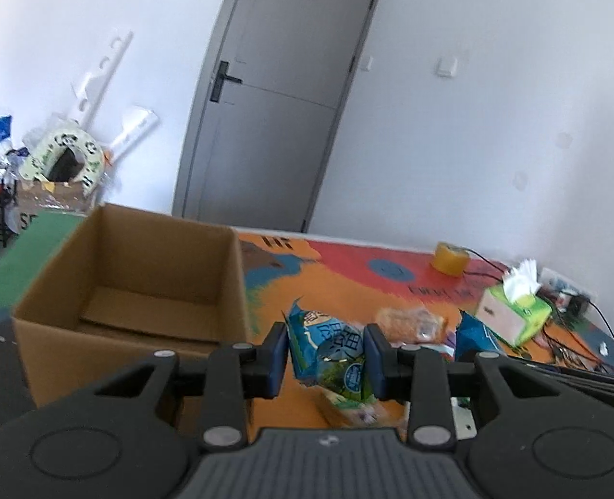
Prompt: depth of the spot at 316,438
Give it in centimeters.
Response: Approximately 6.0 cm.

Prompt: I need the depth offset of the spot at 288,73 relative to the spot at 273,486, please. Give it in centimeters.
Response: Approximately 179.5 cm.

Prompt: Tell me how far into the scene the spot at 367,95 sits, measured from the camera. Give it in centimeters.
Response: Approximately 181.3 cm.

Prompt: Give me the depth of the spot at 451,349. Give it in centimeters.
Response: Approximately 38.3 cm.

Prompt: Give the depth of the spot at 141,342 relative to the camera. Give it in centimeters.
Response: Approximately 30.3 cm.

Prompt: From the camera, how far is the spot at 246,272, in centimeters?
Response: Approximately 50.5 cm.

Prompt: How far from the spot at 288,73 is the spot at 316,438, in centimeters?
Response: Approximately 206.1 cm.

